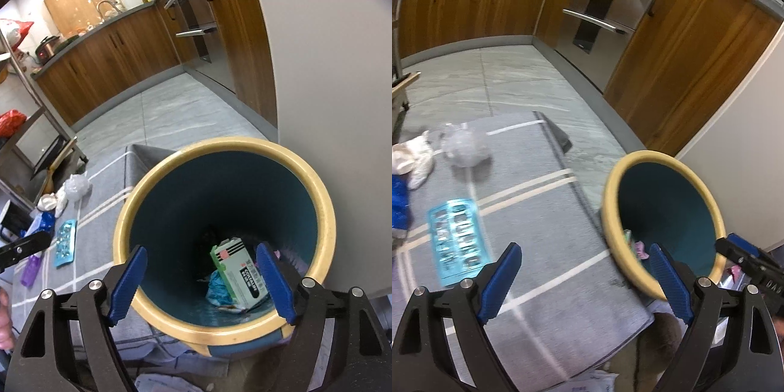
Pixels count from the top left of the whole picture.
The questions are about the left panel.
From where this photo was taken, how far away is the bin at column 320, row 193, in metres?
0.166 metres
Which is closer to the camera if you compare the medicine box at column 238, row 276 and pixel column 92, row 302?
Pixel column 92, row 302
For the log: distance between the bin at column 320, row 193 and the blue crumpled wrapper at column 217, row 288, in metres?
0.244 metres
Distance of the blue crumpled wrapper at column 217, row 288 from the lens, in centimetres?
31.1 centimetres
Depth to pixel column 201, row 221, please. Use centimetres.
36.6 centimetres
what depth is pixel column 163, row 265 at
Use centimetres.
28.3 centimetres
